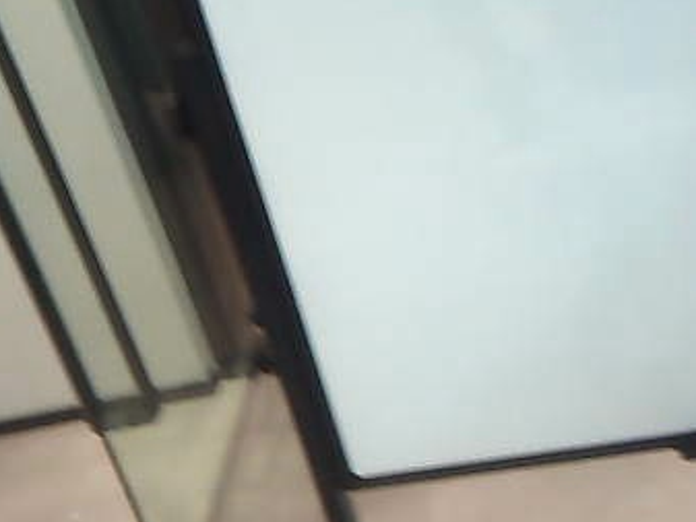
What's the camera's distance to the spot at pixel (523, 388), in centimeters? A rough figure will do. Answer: It's roughly 87 cm from the lens.
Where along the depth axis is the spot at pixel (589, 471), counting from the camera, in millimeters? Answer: The camera is 1950 mm from the spot at pixel (589, 471).
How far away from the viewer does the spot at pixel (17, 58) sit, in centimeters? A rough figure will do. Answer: Depth: 196 cm.
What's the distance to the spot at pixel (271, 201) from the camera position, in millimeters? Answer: I'd estimate 814 mm.
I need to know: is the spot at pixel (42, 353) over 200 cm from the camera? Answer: yes
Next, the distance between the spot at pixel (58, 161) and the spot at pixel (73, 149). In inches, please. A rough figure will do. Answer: The distance is about 6 in.
